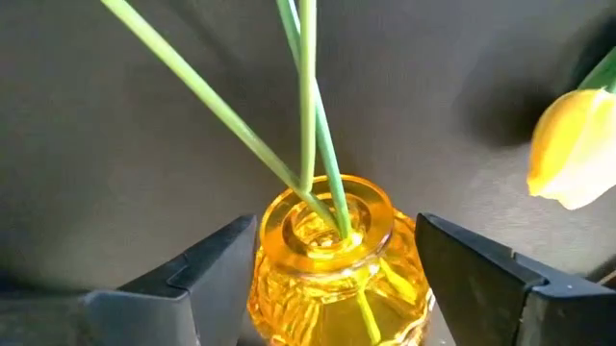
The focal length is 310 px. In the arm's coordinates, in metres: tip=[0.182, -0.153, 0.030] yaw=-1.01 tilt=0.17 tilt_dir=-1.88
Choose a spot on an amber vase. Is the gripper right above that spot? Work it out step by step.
Amber vase: pixel (331, 259)
Spot straight below the gripper: (344, 227)
Offset right in the picture: about -0.006 m
Offset up in the picture: about -0.003 m
Picture right, in the arm's axes = (cos(yaw), sin(yaw)) = (cos(-1.01), sin(-1.01)) = (0.532, -0.847)
Picture up, in the arm's axes = (-sin(yaw), cos(yaw)) = (0.847, 0.532)
Move = offset right * picture right + offset up * picture up = -0.006 * (0.532, -0.847) + (-0.003) * (0.847, 0.532) = (-0.006, 0.003) m
Target = tip + move = (0.182, -0.153) + (-0.006, 0.003) = (0.176, -0.150) m
Length of the move = sqrt((-0.006)^2 + 0.003^2) = 0.007 m
Lined up (within 0.02 m)? 0.007 < 0.02, so yes
